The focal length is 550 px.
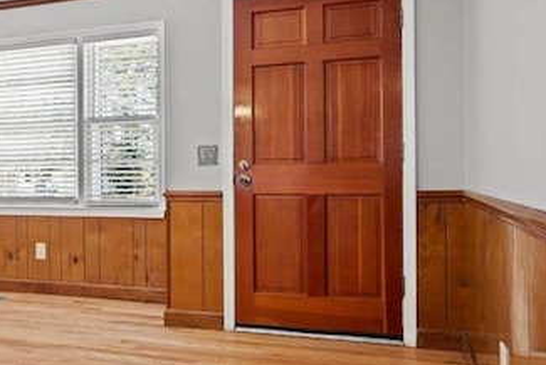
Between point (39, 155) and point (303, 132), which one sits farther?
point (39, 155)

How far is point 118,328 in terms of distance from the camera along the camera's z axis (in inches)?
128

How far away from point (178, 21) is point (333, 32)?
93cm

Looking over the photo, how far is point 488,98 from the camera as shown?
2103 millimetres

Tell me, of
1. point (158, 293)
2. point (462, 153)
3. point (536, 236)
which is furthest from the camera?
point (158, 293)

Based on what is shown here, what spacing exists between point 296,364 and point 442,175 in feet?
3.98

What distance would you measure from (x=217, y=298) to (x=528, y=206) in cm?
217

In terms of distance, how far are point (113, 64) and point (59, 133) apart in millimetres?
693

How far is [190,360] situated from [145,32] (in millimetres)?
2419

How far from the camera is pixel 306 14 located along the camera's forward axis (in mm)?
3071

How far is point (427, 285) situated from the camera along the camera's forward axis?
2964 millimetres

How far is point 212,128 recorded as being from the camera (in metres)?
3.23

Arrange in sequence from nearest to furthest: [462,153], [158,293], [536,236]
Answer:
[536,236], [462,153], [158,293]

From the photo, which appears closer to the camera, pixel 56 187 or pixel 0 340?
pixel 0 340

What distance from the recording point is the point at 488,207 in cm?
199

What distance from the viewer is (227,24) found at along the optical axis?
3172 mm

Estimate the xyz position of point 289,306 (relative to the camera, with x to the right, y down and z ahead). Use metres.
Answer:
(0.09, 0.69, 3.13)

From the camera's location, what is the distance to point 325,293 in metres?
3.08

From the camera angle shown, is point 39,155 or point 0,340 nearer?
point 0,340

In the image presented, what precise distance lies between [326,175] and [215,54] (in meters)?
0.96

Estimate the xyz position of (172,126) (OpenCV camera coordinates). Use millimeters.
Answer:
(-611, -334, 3289)

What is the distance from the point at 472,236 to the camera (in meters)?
2.64

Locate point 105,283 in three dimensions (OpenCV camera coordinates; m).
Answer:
(-1.27, 0.76, 4.11)
